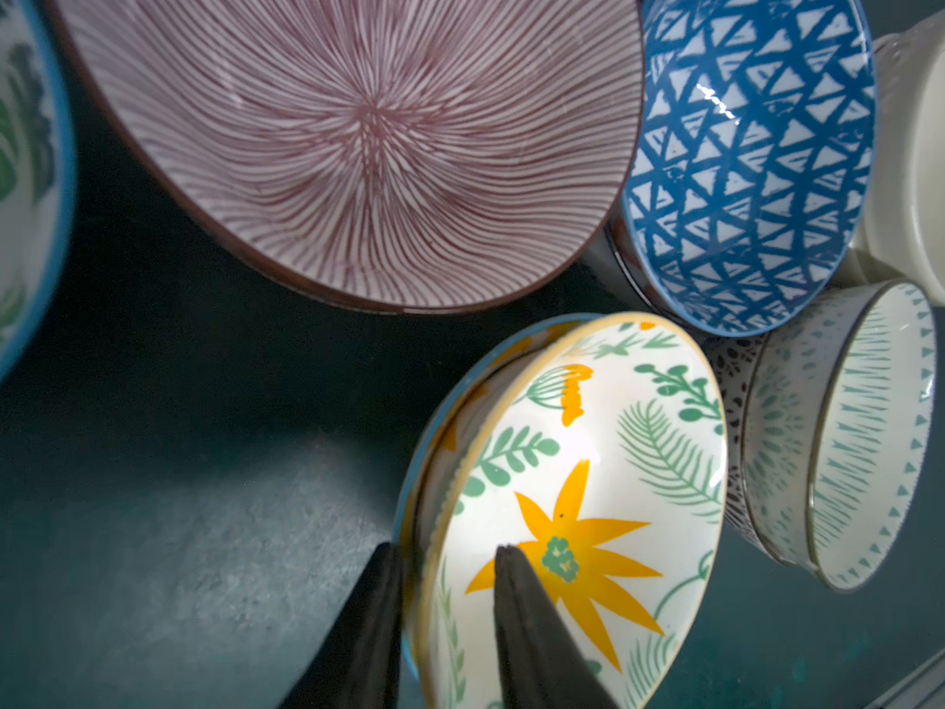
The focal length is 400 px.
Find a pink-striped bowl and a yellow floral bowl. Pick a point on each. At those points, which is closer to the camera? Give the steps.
Pink-striped bowl: at (396, 149), depth ≈ 12.1 cm
Yellow floral bowl: at (589, 478), depth ≈ 15.0 cm
Depths: 12.1 < 15.0
Closer to the camera: pink-striped bowl
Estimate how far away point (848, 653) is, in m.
0.304
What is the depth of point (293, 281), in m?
0.072
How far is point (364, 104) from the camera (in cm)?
11.6
